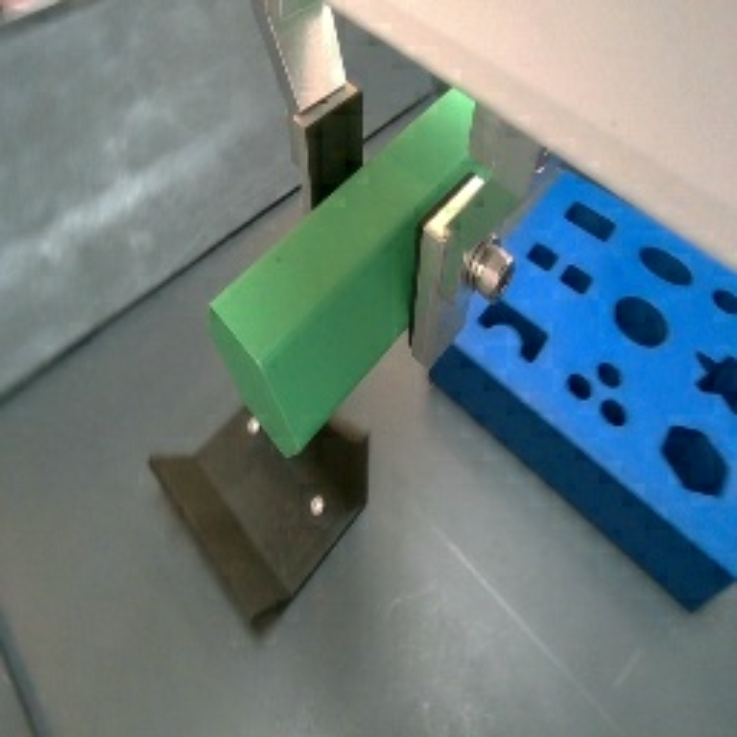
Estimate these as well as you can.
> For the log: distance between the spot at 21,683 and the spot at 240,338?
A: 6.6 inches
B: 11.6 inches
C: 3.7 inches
B
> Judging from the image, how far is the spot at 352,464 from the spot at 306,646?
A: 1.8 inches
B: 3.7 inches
B
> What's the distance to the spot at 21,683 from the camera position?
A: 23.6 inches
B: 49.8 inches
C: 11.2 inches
C
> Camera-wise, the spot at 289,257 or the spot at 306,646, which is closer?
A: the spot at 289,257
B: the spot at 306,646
A
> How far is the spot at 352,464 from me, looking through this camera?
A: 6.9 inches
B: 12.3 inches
B
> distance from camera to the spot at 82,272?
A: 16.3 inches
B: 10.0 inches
A
